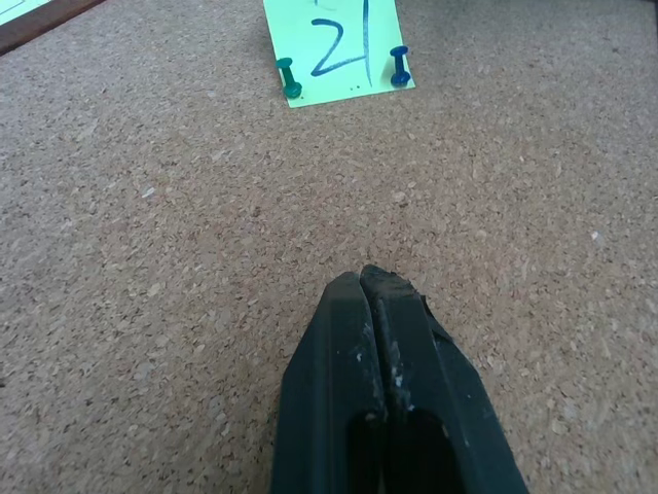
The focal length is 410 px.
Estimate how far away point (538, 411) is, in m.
0.089
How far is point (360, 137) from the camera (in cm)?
14.4
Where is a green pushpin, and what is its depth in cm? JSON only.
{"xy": [289, 79], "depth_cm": 15.3}
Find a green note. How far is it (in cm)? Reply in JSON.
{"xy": [335, 46], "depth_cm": 17.5}
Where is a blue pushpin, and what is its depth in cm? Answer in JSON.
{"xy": [399, 65], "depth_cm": 15.7}
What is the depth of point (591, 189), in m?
0.131
